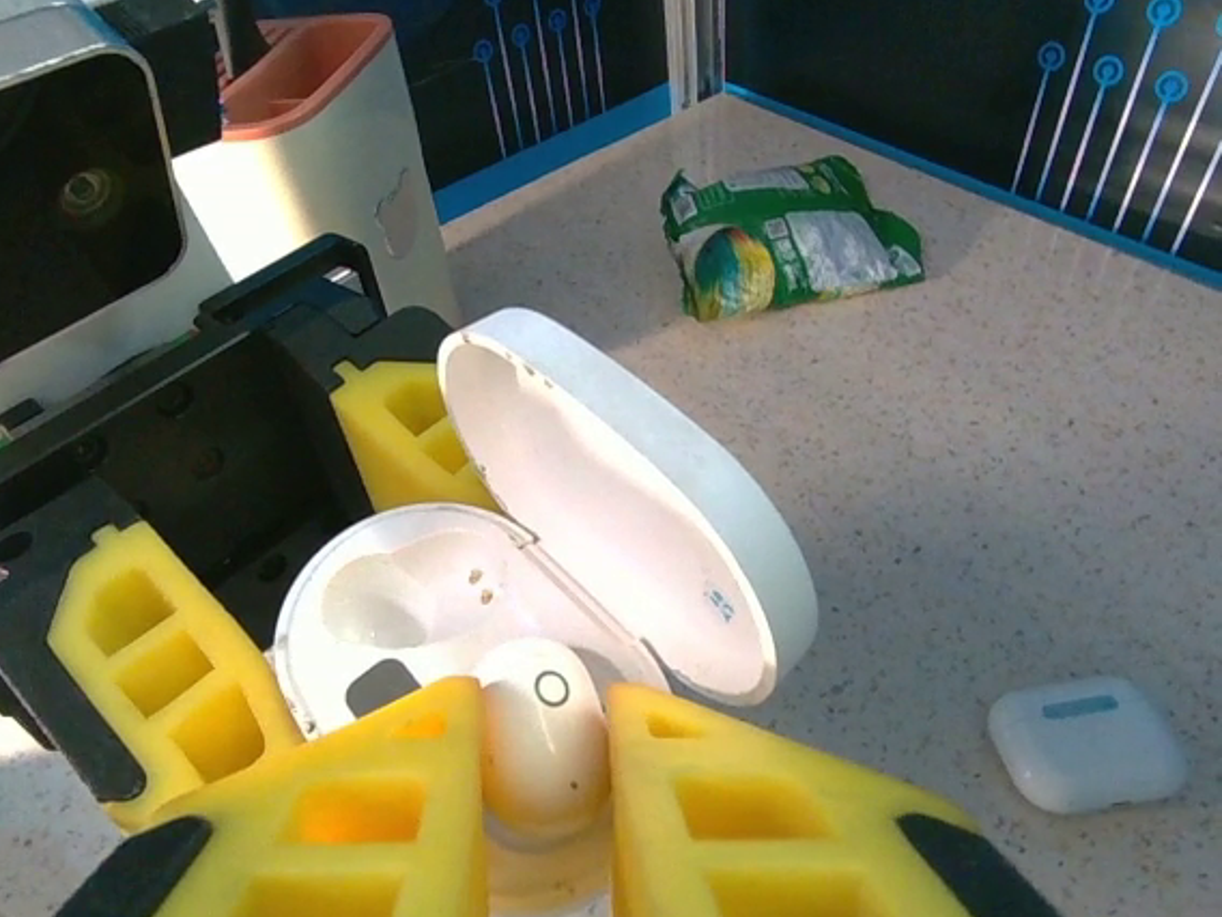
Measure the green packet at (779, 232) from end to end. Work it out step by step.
Physical size ≈ 15.8 cm
Edges: (669, 251), (896, 213)
Apparent size = sqrt((896 - 669)^2 + (251 - 213)^2) = 230 px
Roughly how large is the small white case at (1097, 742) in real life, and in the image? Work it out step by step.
Physical size ≈ 5.9 cm
Edges: (1001, 760), (1171, 729)
Apparent size = sqrt((1171 - 1001)^2 + (760 - 729)^2) = 173 px
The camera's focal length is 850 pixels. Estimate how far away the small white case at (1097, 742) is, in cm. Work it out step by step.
Distance from the camera = focal length * physical size / apparent size = 850 * 5.9 / 173 = 29.0 cm
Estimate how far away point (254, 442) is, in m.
0.158
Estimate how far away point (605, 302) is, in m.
0.566
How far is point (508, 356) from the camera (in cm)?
9.7
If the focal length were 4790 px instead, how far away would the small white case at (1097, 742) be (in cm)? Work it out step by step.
Distance from the camera = focal length * physical size / apparent size = 4790 * 5.9 / 173 = 163.4 cm
